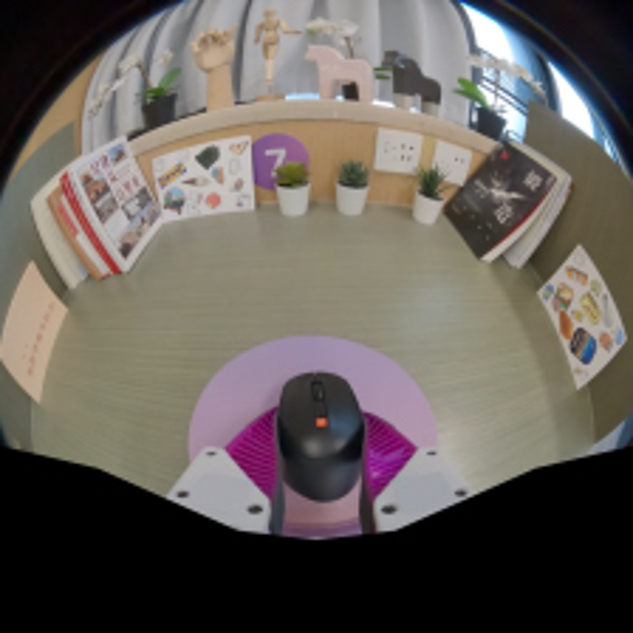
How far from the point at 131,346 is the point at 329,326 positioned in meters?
0.255

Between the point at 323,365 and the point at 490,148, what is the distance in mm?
549

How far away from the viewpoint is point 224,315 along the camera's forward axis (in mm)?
282

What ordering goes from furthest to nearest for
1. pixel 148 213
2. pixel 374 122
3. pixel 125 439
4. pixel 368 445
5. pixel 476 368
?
1. pixel 148 213
2. pixel 374 122
3. pixel 476 368
4. pixel 125 439
5. pixel 368 445

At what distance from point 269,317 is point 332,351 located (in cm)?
8.3

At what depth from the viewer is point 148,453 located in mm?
173

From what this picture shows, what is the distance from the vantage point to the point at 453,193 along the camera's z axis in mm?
429

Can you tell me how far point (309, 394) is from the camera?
0.440 feet

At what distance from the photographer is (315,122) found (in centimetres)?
32.8

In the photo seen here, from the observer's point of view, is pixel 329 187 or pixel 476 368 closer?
pixel 476 368

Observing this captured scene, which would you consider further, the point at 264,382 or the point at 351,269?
the point at 351,269

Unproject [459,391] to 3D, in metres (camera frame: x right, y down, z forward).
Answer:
(0.151, 0.081, 0.223)

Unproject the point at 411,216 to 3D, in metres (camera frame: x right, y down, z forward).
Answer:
(0.186, -0.197, 0.437)

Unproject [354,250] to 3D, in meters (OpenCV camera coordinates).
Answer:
(0.056, -0.099, 0.361)

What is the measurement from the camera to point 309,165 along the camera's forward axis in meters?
0.393

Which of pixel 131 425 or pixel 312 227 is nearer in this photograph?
pixel 131 425

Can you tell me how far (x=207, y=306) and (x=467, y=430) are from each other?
0.331m

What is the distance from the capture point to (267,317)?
0.280 meters

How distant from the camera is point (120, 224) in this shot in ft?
1.006

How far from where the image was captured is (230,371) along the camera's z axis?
23.1 centimetres

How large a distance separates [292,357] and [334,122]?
1.271 feet

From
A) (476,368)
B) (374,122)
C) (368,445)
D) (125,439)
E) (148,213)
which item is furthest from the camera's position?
(148,213)

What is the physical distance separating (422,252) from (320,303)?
199mm
